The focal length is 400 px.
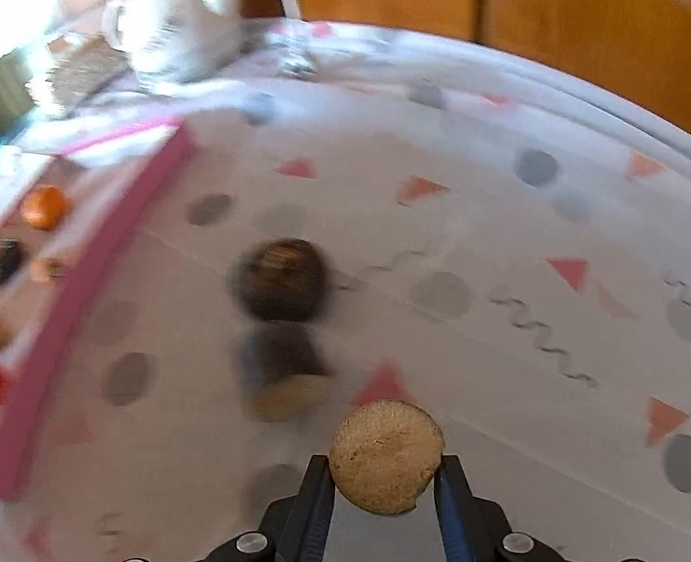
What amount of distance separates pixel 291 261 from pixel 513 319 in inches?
4.33

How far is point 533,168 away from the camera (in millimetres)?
244

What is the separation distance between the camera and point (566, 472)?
0.440 ft

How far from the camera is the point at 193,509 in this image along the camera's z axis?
140mm

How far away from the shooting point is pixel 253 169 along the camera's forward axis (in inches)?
10.86

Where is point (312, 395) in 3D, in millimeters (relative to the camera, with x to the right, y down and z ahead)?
(-13, 43, 150)

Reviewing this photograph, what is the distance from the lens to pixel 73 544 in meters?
0.130

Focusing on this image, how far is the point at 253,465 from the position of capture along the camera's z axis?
151 millimetres

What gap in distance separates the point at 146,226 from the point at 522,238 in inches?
9.53

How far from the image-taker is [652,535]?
0.107 metres

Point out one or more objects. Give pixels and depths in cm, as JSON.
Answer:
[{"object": "counter", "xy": [588, 308], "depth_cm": 18.3}, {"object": "dark round fruit", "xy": [280, 288], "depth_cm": 18.1}, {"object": "round tan slice", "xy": [386, 466], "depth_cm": 10.2}, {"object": "pink tray", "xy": [85, 296], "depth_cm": 21.2}]

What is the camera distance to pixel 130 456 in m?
0.157

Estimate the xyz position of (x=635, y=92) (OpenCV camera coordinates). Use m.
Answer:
(0.253, -0.191, 0.269)

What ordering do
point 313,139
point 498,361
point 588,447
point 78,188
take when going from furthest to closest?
point 78,188 → point 313,139 → point 498,361 → point 588,447

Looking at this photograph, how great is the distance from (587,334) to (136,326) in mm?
240

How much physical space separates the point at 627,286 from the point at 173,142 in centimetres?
32.8

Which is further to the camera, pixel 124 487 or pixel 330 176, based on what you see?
pixel 330 176
